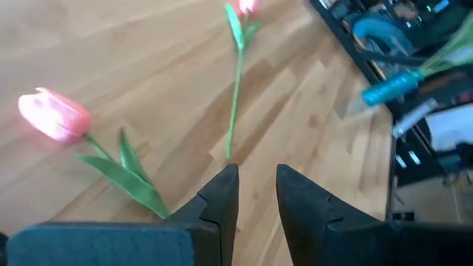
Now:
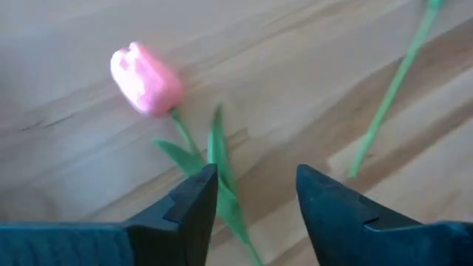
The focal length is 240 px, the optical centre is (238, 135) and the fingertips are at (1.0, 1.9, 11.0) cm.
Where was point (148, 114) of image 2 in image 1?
[66, 139]
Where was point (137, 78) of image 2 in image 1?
[54, 112]
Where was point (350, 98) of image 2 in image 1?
[211, 110]
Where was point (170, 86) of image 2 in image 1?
[83, 115]
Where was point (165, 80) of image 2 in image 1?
[79, 112]
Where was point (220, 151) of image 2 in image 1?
[133, 160]
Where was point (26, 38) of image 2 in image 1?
out of view
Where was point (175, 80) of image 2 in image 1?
[85, 111]
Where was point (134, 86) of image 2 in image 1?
[51, 118]
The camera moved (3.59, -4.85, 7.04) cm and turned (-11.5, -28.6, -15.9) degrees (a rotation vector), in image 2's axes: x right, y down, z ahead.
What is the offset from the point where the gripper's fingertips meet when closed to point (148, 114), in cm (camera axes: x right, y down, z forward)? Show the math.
Same point in image 1: (66, 139)
Lens distortion: small
Without the rotation = (66, 139) rotated by (11.5, 28.6, 15.9) degrees = (216, 68)
Shift in x = 216 − 148 = 68 px
Pixels from centre = 216 − 238 = -22 px
Depth = (focal length × move right − pixels from centre × move ahead) ÷ shift = (240 × 3.59 − (-22) × 7.04) ÷ 68 = (861.6 − (-154.88)) ÷ 68 = 1016.48 ÷ 68 = 14.9 cm
Right of the camera = (x − centre x) × depth ÷ focal length = (148 − 238) × 14.9 ÷ 240 = -5.6 cm
Down from the camera = (y − centre y) × depth ÷ focal length = (114 − 135) × 14.9 ÷ 240 = -1.3 cm
Offset = (right, down, depth) − fingertips = (-5.6, -1.3, 14.9) − (1.0, 1.9, 11.0) = (-6.6, -3.2, 3.9) cm
Between the fingers? no
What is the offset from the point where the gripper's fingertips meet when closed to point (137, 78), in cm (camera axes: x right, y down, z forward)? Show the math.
Same point in image 1: (54, 112)
Lens distortion: small
Without the rotation = (54, 112) rotated by (11.5, 28.6, 15.9) degrees = (212, 43)
Shift in x = 212 − 137 = 75 px
Pixels from centre = 212 − 238 = -26 px
Depth = (focal length × move right − pixels from centre × move ahead) ÷ shift = (240 × 3.59 − (-26) × 7.04) ÷ 75 = (861.6 − (-183.04)) ÷ 75 = 1044.64 ÷ 75 = 13.9 cm
Right of the camera = (x − centre x) × depth ÷ focal length = (137 − 238) × 13.9 ÷ 240 = -5.8 cm
Down from the camera = (y − centre y) × depth ÷ focal length = (78 − 135) × 13.9 ÷ 240 = -3.3 cm
Offset = (right, down, depth) − fingertips = (-5.8, -3.3, 13.9) − (1.0, 1.9, 11.0) = (-6.8, -5.2, 2.9) cm
Between the fingers? no
